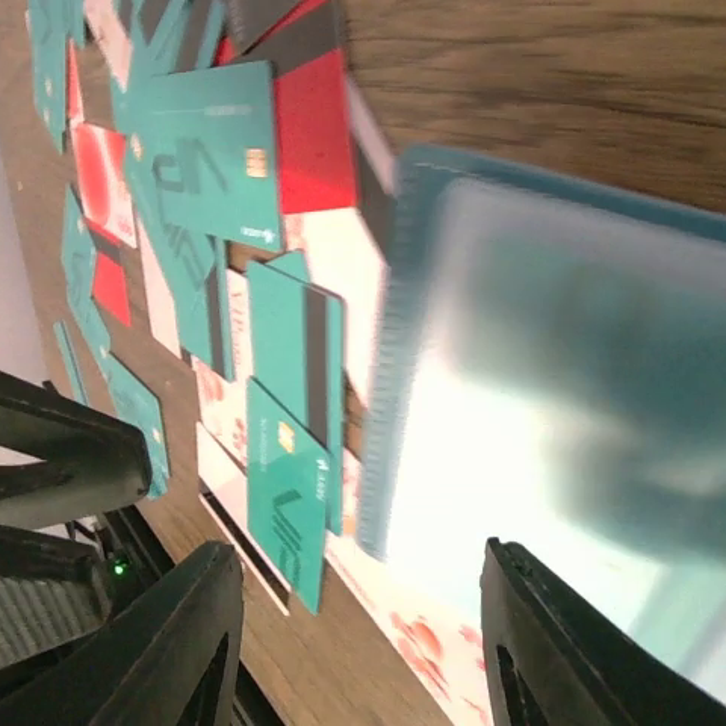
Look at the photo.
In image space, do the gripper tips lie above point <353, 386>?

No.

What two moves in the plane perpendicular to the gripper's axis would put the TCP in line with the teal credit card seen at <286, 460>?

You'd move 0.027 meters left and 0.052 meters down.

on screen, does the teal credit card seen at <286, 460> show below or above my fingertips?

In the photo, the teal credit card seen at <286, 460> is above the fingertips.

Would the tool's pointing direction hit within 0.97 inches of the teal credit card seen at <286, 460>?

No

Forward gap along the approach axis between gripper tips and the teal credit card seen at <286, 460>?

0.108 meters from the fingertips.

